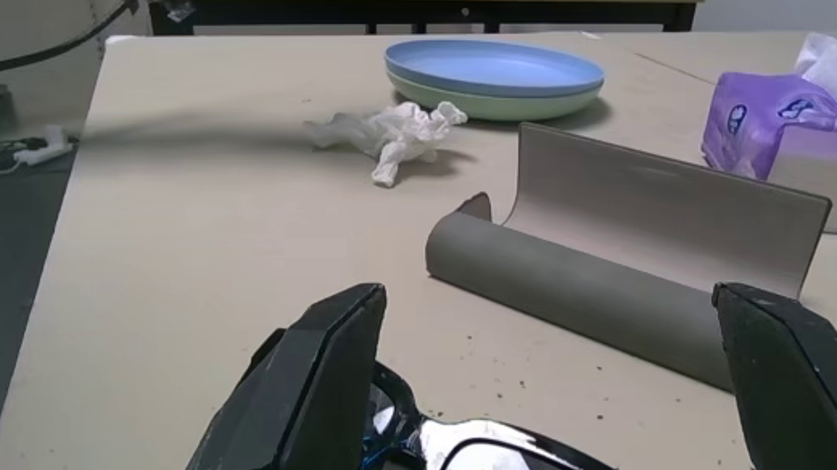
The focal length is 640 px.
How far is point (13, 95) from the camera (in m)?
2.12
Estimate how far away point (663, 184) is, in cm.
30.2
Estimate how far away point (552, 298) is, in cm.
26.2
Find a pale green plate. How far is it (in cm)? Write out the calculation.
Pixel: (517, 108)
Edges: (401, 94), (583, 106)
Span in pixels = √((583 - 401)² + (106 - 94)²) = 182 px
Physical span ≈ 14.5 cm
Depth = focal length · physical span / span in pixels = 640 · 14.5 / 182 = 51.0 cm
